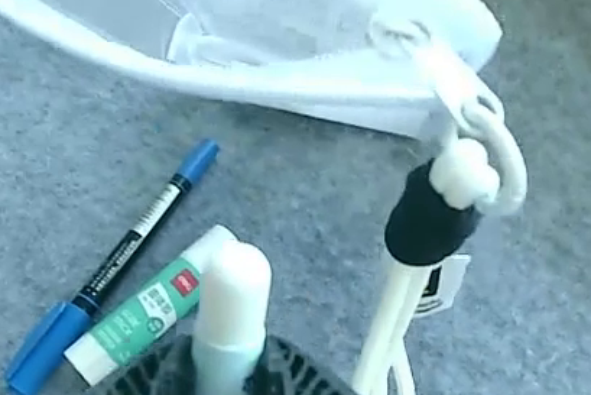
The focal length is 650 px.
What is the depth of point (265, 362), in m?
0.117
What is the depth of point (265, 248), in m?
0.293
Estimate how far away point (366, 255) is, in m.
0.290
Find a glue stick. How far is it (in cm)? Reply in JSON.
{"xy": [140, 320], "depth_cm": 25.9}
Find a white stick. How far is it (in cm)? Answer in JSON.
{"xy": [227, 346], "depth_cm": 11.6}
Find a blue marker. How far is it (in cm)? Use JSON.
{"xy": [45, 346], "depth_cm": 26.3}
